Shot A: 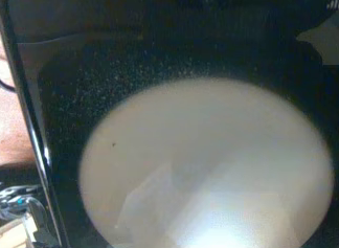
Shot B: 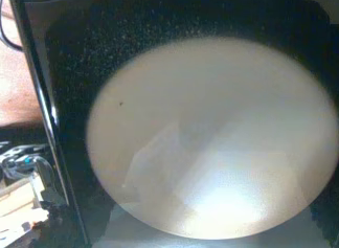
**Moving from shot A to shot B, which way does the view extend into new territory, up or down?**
down

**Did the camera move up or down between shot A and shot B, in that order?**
down

